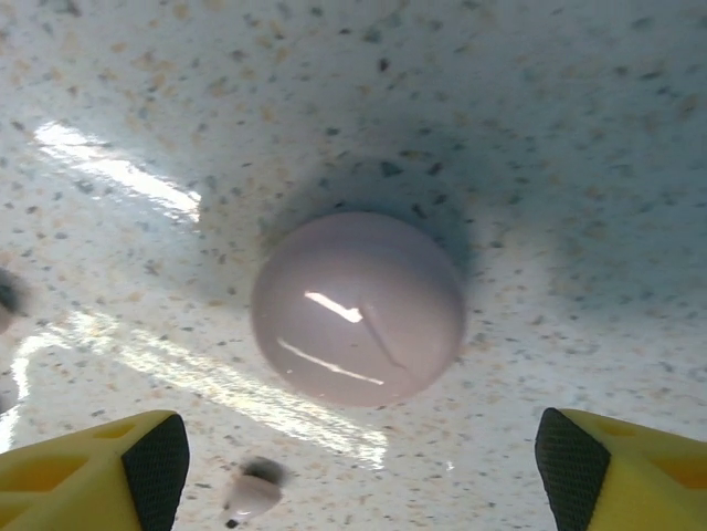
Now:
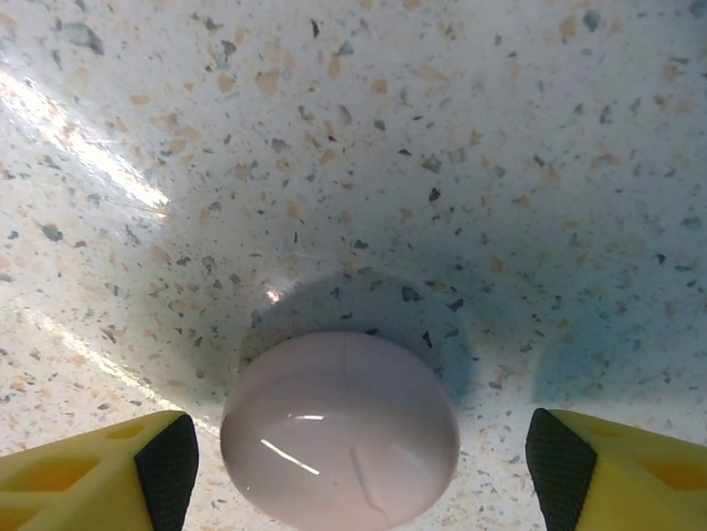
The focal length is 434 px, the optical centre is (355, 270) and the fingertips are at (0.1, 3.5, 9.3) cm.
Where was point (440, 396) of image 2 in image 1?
[440, 259]
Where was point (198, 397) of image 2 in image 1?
[236, 313]
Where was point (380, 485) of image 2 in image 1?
[398, 344]
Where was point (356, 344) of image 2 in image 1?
[347, 220]
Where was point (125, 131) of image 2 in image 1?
[115, 79]
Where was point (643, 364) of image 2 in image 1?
[640, 190]
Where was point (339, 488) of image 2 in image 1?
[359, 349]
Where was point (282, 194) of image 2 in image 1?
[253, 101]
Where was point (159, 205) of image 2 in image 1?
[159, 138]
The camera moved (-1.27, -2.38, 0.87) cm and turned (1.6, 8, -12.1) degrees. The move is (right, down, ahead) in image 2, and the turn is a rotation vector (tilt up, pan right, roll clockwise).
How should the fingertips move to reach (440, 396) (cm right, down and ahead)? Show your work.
In image 1: (440, 259)
Lens distortion: small
Corrected for the turn = (440, 259) rotated by (-1.6, -8, 12.1) degrees = (378, 283)
Shift in y = 283 - 396 = -113 px
Pixels from centre = 283 - 270 = 13 px
Depth = (focal length · move down - pixels from centre · move ahead) / shift = (434 · (-2.38) - 13 · 0.87) / (-113) = (-1032.92 - 11.31) / (-113) = -1044.23 / (-113) = 9.2 cm
Right of the camera = (x - centre x) · depth / focal length = (440 - 355) · 9.2 / 434 = 1.8 cm
Down from the camera = (y - centre y) · depth / focal length = (396 - 270) · 9.2 / 434 = 2.7 cm
From the fingertips = (right, down, depth) - fingertips = (1.8, 2.7, 9.2) - (0.1, 3.5, 9.3) = (1.7, -0.8, -0.1) cm
Would the fingertips close on that exact spot? yes
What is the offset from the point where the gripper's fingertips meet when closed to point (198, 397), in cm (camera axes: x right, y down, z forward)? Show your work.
In image 1: (236, 313)
Lens distortion: small
Corrected for the turn = (236, 313) rotated by (-1.6, -8, 12.1) degrees = (160, 294)
Shift in y = 294 - 397 = -103 px
Pixels from centre = 294 - 270 = 24 px
Depth = (focal length · move down - pixels from centre · move ahead) / shift = (434 · (-2.38) - 24 · 0.87) / (-103) = (-1032.92 - 20.88) / (-103) = -1053.8 / (-103) = 10.2 cm
Right of the camera = (x - centre x) · depth / focal length = (198 - 355) · 10.2 / 434 = -3.7 cm
Down from the camera = (y - centre y) · depth / focal length = (397 - 270) · 10.2 / 434 = 3.0 cm
From the fingertips = (right, down, depth) - fingertips = (-3.7, 3.0, 10.2) - (0.1, 3.5, 9.3) = (-3.8, -0.5, 0.9) cm
Would the fingertips close on that exact spot? maybe
